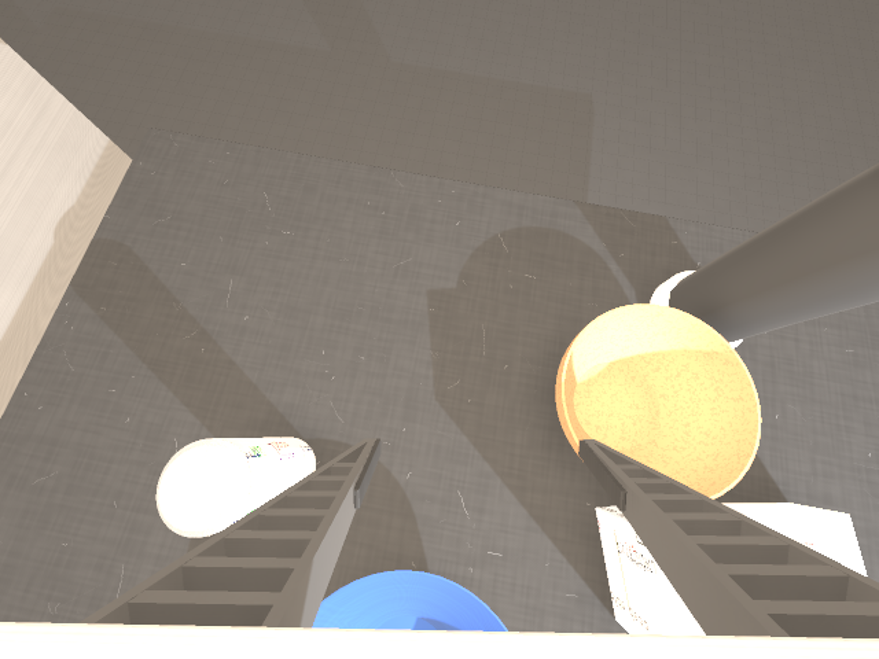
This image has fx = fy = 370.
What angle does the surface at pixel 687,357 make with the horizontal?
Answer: 64°
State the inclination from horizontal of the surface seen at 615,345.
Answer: 51°
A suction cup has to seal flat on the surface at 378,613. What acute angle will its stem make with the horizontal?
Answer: 39°
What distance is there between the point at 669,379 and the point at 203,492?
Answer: 38.4 centimetres
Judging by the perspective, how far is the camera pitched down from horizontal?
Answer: 74°
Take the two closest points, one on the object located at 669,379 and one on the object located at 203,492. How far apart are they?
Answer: 21.1 centimetres
